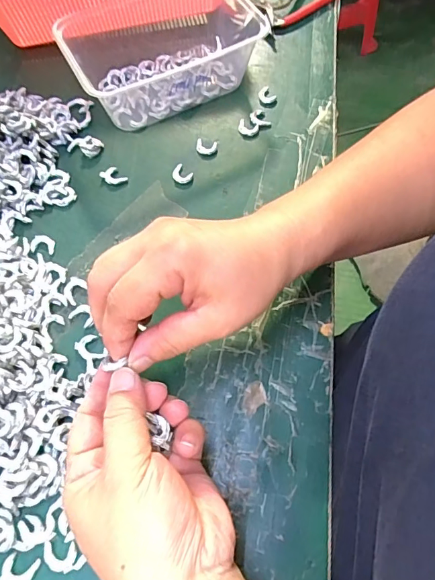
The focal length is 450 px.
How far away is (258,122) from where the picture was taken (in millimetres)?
386

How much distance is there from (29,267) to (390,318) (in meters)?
0.251

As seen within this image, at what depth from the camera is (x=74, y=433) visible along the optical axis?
0.235 m

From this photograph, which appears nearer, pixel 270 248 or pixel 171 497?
pixel 171 497

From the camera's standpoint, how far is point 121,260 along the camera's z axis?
229 mm

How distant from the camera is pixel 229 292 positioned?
224 mm

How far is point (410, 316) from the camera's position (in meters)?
0.195

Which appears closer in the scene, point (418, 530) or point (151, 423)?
point (418, 530)

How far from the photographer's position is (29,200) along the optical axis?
0.352m

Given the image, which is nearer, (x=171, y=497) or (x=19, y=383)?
(x=171, y=497)

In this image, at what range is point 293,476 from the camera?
0.868ft

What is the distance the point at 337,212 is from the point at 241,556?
19.6 cm

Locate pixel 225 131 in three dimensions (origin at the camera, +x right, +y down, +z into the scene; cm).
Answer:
(0.7, -13.8, 38.4)

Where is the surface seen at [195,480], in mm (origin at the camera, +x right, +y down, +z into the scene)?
(-12, 97, 232)

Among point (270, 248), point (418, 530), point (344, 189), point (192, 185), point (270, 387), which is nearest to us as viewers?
point (418, 530)

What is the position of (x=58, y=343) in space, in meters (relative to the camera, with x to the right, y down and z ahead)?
(-0.108, 0.036, 0.306)

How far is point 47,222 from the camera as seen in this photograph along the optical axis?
0.349 metres

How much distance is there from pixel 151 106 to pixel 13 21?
156 mm

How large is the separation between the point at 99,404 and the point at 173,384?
59mm

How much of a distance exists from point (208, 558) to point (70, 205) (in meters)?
0.267

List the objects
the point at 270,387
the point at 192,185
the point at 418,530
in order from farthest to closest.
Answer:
the point at 192,185 > the point at 270,387 > the point at 418,530

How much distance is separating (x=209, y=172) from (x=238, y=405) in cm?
19.0

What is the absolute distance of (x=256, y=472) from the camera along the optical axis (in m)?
0.266
